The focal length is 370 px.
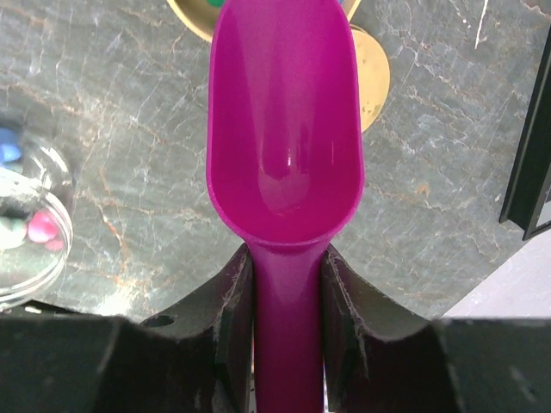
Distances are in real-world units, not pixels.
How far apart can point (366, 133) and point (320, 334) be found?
21.3 cm

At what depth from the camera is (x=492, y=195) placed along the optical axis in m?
0.412

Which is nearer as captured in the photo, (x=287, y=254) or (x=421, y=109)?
(x=287, y=254)

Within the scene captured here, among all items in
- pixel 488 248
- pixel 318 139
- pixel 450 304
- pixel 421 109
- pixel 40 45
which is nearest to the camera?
pixel 318 139

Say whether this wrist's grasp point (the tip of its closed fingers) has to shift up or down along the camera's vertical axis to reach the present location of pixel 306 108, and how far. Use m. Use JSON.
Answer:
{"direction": "up", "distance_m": 0.057}

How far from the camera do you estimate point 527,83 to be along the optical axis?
33.1 cm

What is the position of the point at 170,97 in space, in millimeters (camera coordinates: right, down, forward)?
(-65, -67, 232)

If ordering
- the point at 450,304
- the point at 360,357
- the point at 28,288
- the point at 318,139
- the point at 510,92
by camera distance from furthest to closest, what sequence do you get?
the point at 450,304 > the point at 510,92 > the point at 28,288 > the point at 318,139 > the point at 360,357

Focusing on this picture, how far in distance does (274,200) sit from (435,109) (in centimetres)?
23.0

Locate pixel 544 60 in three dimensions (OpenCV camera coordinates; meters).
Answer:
(0.240, -0.130, 0.318)

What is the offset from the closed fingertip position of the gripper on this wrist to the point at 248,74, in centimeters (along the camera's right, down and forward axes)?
(-1.6, -7.1, 0.2)

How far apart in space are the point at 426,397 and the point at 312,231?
8.9 cm

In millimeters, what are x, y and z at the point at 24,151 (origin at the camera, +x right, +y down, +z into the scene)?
(-145, -32, 221)

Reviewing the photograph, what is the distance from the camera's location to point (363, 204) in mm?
345

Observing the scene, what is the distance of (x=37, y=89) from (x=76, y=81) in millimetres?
20

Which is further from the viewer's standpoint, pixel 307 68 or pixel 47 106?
pixel 47 106

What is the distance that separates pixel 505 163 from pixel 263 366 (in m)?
0.383

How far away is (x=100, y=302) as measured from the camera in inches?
11.97

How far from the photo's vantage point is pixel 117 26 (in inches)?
7.95

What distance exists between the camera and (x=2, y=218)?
230mm

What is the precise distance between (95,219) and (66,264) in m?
0.044

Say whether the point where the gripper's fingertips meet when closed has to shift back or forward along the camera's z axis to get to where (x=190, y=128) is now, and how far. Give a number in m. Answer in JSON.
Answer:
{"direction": "forward", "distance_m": 0.098}

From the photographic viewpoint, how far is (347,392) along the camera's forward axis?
70 mm

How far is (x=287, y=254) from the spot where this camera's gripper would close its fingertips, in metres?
0.028

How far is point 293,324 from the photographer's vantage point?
11.8 cm

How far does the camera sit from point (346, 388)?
2.75 inches

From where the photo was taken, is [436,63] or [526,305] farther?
[526,305]
